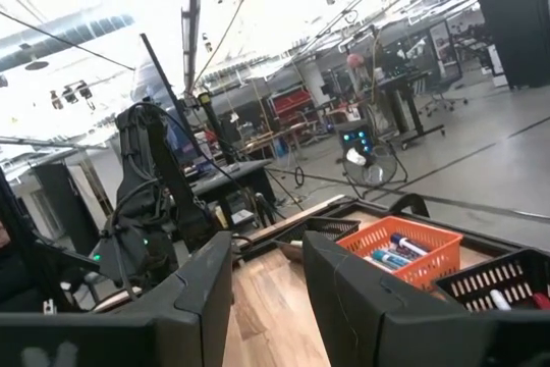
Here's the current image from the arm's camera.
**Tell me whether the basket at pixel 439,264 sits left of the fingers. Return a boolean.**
False

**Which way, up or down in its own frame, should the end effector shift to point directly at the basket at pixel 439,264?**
down

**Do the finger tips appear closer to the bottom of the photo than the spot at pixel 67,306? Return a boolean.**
False

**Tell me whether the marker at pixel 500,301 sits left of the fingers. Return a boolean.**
False

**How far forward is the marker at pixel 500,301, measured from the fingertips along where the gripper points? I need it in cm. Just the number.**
17.3

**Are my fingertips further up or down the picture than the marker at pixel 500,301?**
Up

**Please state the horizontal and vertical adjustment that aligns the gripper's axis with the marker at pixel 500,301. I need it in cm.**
25.7 to the right, then 17.1 down

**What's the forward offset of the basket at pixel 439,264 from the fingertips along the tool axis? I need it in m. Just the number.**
0.254

